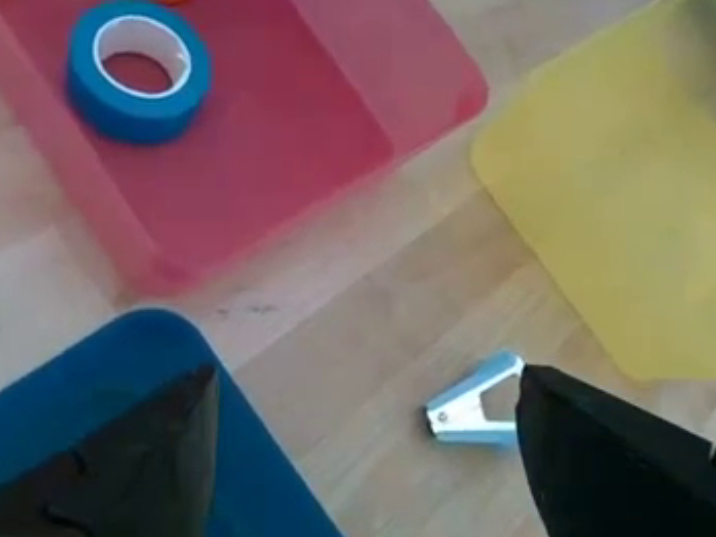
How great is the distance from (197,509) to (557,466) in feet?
0.16

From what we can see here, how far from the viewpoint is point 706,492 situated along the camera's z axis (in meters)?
0.07

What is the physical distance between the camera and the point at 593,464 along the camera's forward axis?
0.278 feet

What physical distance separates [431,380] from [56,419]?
172mm

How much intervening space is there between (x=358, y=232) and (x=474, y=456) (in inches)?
4.82

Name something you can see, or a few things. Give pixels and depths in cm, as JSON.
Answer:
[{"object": "stapler remover", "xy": [472, 404], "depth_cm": 31.3}]

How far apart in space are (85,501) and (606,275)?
336 mm

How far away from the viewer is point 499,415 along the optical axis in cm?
31.8

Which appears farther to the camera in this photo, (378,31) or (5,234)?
(378,31)

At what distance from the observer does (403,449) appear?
1.008 feet

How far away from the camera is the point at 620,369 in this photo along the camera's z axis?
38.6 cm

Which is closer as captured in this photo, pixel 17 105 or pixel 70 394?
pixel 70 394

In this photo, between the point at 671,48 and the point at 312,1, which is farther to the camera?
the point at 671,48

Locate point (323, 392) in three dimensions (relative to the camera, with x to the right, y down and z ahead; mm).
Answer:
(-16, 56, 298)

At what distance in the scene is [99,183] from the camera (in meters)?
0.23

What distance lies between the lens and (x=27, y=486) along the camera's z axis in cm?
6.3

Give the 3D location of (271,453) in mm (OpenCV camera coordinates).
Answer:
(-28, 60, 213)

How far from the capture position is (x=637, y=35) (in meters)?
0.42
